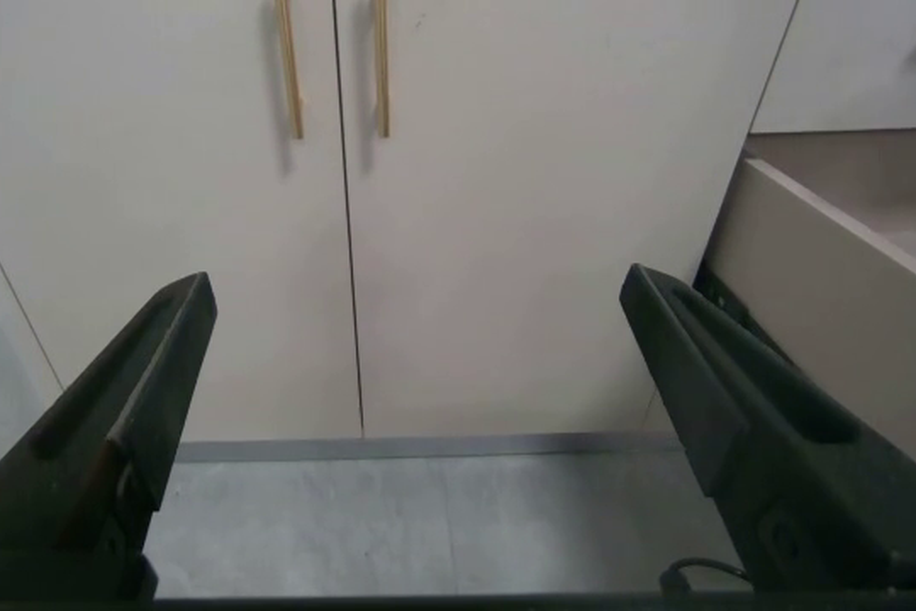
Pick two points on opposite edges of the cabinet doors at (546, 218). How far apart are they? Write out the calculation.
Physical span ≈ 39.1 cm
Edge pixels: (351, 218), (714, 218)
Span in the image = 714 - 351 = 363 px
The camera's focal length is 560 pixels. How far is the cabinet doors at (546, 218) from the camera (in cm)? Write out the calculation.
Distance = focal length · physical span / span in the image = 560 · 39.1 / 363 = 60.3 cm
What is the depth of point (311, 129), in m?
0.537
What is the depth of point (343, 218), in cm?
59.3
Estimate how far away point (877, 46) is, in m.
0.494
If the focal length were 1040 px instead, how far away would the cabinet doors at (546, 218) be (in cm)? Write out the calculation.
Distance = focal length · physical span / span in the image = 1040 · 39.1 / 363 = 112.0 cm
